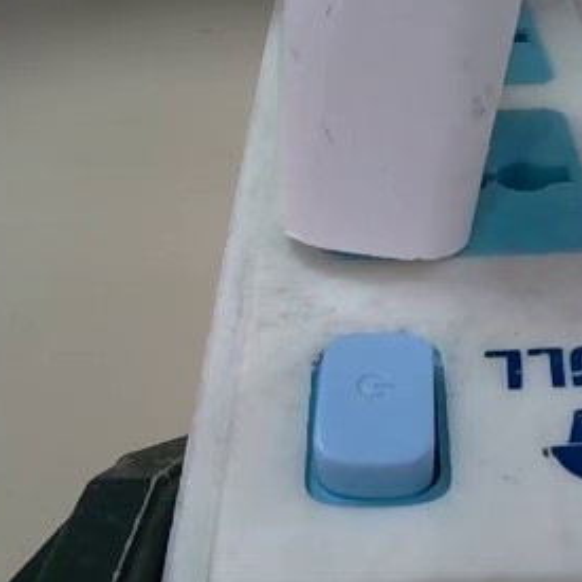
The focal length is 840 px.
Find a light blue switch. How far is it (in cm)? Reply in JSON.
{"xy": [377, 377], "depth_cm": 7.6}
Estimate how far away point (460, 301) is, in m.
0.09
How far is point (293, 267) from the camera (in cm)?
9.2
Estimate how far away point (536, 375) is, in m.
0.08
